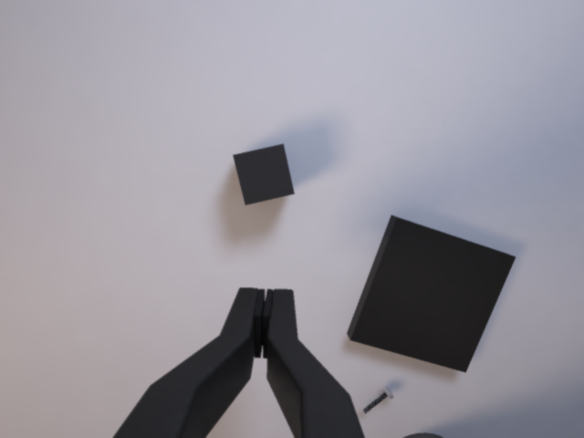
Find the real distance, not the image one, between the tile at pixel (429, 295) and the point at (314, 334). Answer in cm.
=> 6.7cm.
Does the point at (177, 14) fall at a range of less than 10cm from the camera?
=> No.
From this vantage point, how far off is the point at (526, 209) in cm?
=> 19.6cm.
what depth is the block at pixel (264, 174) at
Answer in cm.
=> 15.8cm.
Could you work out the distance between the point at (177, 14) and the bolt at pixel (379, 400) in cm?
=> 23.2cm.
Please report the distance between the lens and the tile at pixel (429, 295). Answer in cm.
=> 19.1cm.
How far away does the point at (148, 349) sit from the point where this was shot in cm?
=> 19.2cm.
